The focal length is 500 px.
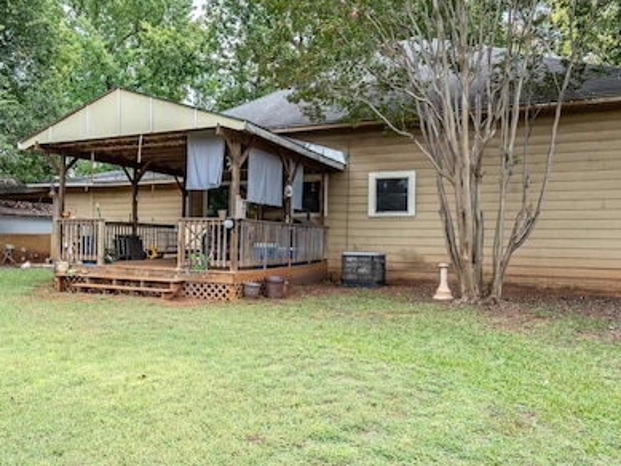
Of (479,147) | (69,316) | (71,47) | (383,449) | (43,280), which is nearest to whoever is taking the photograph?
(383,449)

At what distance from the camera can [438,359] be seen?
15.0ft

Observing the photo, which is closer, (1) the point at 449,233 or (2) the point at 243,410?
(2) the point at 243,410

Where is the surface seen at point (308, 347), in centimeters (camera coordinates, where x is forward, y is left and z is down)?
(491, 3, 111)

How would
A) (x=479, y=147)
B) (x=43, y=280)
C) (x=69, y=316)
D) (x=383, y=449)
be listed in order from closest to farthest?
(x=383, y=449) < (x=69, y=316) < (x=479, y=147) < (x=43, y=280)

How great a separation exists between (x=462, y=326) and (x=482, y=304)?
77.2 inches

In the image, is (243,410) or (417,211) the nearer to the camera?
(243,410)

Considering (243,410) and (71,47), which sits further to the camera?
(71,47)

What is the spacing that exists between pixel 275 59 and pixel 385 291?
4757mm

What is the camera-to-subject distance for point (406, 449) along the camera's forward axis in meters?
2.70

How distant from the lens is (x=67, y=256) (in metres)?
8.69

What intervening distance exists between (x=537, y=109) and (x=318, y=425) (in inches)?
321

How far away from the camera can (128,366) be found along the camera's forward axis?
13.2 feet

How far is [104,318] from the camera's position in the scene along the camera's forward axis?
20.0 feet

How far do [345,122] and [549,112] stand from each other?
3.75 meters

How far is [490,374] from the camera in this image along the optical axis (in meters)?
4.19

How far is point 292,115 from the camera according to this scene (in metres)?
11.9

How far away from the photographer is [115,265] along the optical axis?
8501 millimetres

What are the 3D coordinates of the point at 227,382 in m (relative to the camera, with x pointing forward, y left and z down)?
(3.70, 0.63, 1.11)

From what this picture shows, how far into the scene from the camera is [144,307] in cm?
704

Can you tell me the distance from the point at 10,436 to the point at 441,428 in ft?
7.90

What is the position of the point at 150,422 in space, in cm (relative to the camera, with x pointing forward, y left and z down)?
(287, 94, 111)

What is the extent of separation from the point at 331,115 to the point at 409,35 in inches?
111
